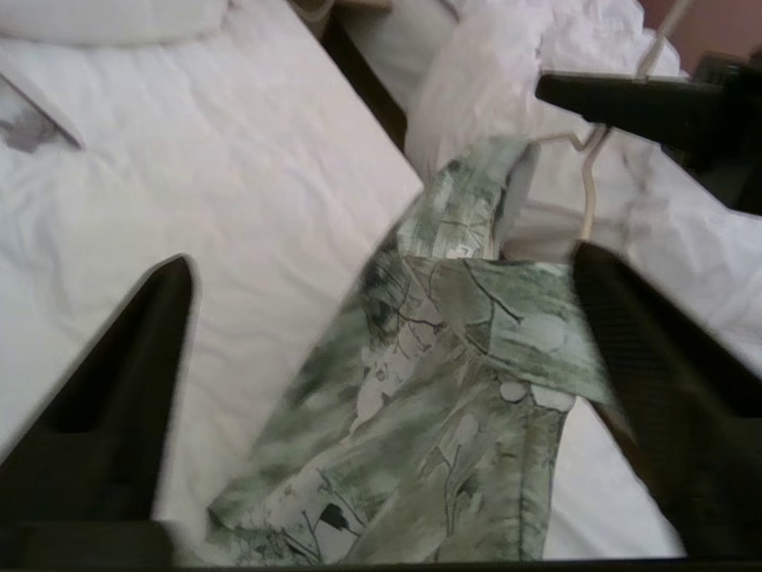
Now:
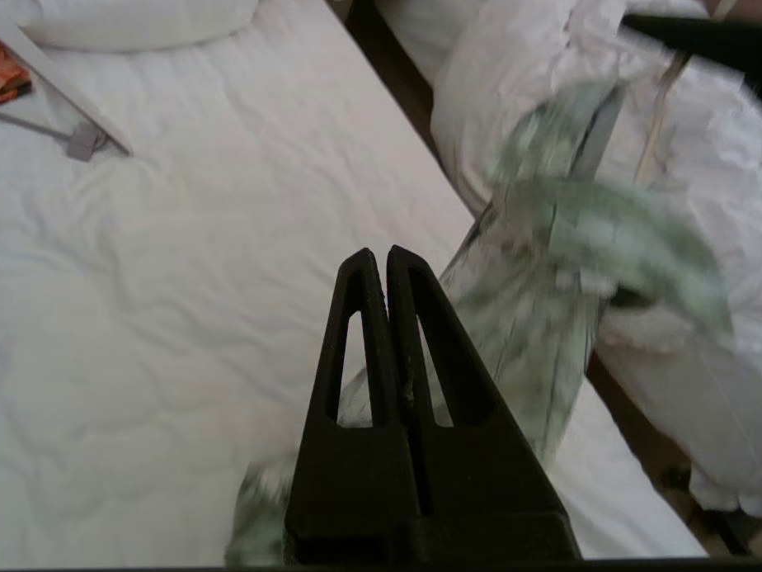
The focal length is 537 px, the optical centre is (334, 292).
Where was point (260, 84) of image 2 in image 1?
[228, 86]
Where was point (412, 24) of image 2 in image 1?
[384, 51]
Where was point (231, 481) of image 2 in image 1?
[184, 514]
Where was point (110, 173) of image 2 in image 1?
[56, 166]
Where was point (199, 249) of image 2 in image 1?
[155, 248]
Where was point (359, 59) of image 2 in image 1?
[333, 69]
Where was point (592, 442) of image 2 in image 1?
[597, 465]
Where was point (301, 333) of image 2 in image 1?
[270, 343]
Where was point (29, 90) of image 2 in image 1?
out of view
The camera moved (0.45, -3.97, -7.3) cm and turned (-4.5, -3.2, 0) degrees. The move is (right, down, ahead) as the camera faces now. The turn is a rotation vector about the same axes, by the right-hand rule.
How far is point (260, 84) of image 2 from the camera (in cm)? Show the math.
Same point in image 1: (228, 86)
Lens distortion: small
With the camera's turn undone = (228, 86) rotated by (4.5, 3.2, 0) degrees = (256, 38)
Parallax in y = 38 - 84 = -46 px
Pixels from centre = 38 - 292 = -254 px
Depth = (focal length * move down - pixels from centre * move ahead) / parallax = (537 * (-3.97) - (-254) * (-7.3)) / (-46) = (-2131.89 - 1854.2) / (-46) = -3986.09 / (-46) = 86.7 cm
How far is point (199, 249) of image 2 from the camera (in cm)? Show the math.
Same point in image 1: (155, 248)
Lens distortion: small
With the camera's turn undone = (155, 248) rotated by (4.5, 3.2, 0) degrees = (186, 206)
Parallax in y = 206 - 249 = -43 px
Pixels from centre = 206 - 292 = -86 px
Depth = (focal length * move down - pixels from centre * move ahead) / parallax = (537 * (-3.97) - (-86) * (-7.3)) / (-43) = (-2131.89 - 627.8) / (-43) = -2759.69 / (-43) = 64.2 cm
